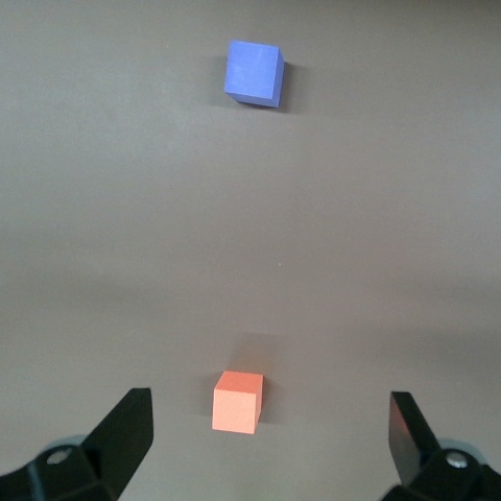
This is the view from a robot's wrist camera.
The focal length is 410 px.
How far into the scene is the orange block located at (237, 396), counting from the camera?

It's 56.6 cm away.

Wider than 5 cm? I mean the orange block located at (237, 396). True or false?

True.

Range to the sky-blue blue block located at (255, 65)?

Around 47.8 cm.

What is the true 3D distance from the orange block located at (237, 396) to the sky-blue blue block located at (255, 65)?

Just about 43.5 cm.

